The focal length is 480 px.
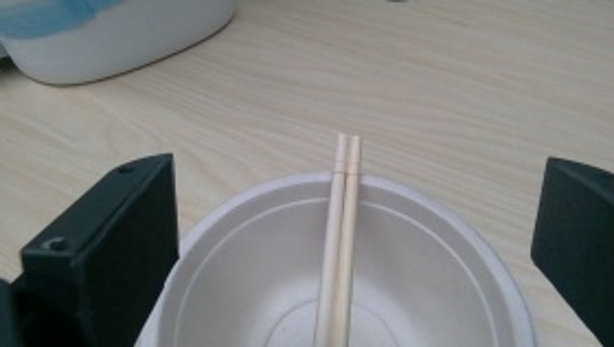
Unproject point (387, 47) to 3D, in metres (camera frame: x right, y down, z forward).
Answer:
(0.061, -0.097, 0.361)

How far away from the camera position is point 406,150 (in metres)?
0.28

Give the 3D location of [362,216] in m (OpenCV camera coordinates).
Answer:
(0.024, 0.018, 0.211)

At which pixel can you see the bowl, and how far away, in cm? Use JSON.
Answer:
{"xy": [391, 323], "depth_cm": 21.0}

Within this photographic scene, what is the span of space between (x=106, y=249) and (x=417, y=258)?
0.15m

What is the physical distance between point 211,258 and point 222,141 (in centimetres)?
11.2

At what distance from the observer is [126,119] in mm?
304

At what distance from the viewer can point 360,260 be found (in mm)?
219

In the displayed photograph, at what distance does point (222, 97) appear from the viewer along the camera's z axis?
12.57 inches

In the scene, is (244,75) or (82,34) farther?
(244,75)

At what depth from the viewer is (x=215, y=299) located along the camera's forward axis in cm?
19.4

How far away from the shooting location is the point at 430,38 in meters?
0.37

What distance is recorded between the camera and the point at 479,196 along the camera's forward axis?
0.850ft

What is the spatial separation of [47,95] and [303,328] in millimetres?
239

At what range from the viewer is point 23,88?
326mm

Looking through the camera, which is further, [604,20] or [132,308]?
[604,20]

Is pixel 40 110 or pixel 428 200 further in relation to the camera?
pixel 40 110

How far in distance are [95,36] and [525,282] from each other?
288mm
